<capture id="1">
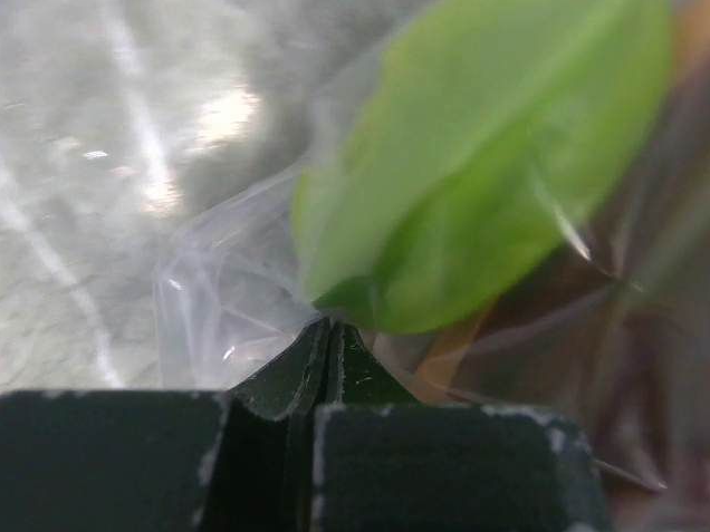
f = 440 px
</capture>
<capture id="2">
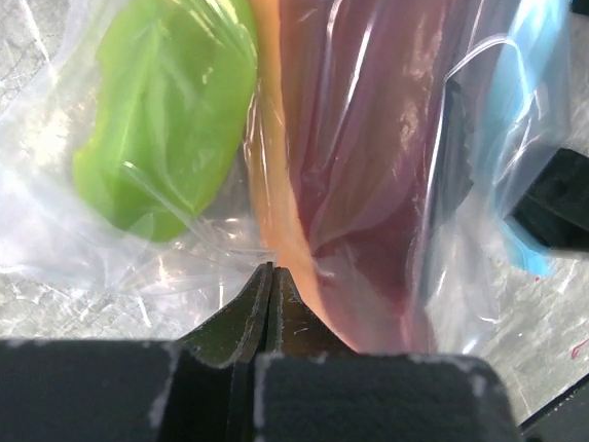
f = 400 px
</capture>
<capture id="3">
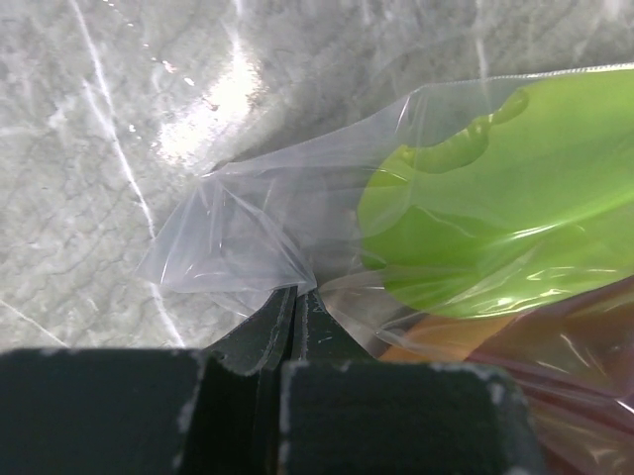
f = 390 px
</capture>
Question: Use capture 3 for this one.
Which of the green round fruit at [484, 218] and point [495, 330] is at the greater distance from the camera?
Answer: Comparing point [495, 330] and the green round fruit at [484, 218], the more distant object is point [495, 330].

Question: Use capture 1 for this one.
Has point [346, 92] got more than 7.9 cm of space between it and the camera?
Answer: Yes

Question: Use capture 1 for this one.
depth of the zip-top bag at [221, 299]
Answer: The estimated depth of the zip-top bag at [221, 299] from the camera is 14.8 cm.

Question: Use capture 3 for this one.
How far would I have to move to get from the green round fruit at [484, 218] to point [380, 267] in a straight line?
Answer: The distance separating the green round fruit at [484, 218] and point [380, 267] is roughly 4.3 cm.

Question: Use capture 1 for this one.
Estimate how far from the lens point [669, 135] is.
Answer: Seen from the camera, point [669, 135] lies at a depth of 13.8 cm.

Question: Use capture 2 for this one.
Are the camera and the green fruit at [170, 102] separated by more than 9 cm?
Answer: Yes

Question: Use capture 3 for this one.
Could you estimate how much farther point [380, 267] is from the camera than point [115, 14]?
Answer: From the camera, point [380, 267] is more distant than point [115, 14] by 4.0 cm.

